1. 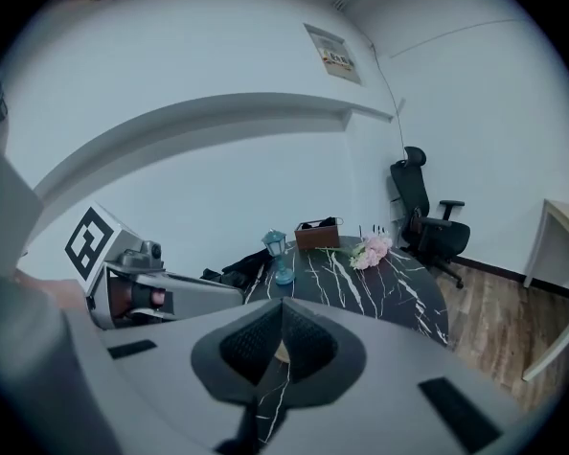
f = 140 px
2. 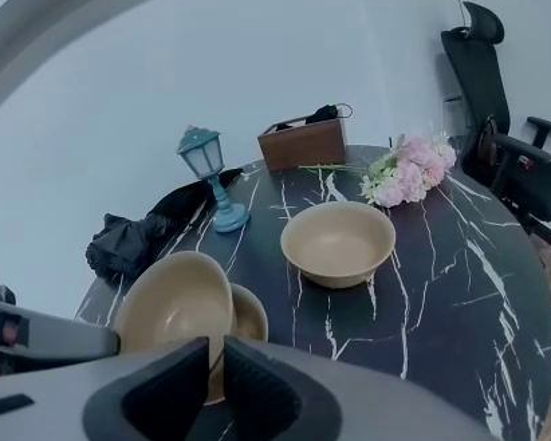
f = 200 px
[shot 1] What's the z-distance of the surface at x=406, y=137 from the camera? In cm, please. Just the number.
100.8

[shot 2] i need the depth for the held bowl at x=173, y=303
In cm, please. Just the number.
15.1

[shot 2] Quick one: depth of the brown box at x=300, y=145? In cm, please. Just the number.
48.0

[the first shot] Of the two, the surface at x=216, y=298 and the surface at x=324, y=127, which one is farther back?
surface at x=324, y=127

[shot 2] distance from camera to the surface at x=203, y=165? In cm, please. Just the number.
29.9

